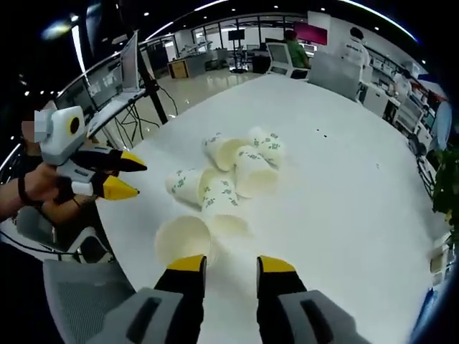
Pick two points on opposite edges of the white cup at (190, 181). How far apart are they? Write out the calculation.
True size ~ 5.8 cm
Edge pixels: (184, 200), (194, 169)
Apparent size = sqrt((194 - 184)**2 + (200 - 169)**2) = 33 px
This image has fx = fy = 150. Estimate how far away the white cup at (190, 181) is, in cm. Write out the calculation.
Depth = focal length * true size / apparent size = 150 * 5.8 / 33 = 26.4 cm
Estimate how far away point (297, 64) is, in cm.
132.8
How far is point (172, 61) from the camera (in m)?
3.33
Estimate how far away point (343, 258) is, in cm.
18.7
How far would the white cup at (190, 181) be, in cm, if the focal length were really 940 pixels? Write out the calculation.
Depth = focal length * true size / apparent size = 940 * 5.8 / 33 = 165.2 cm
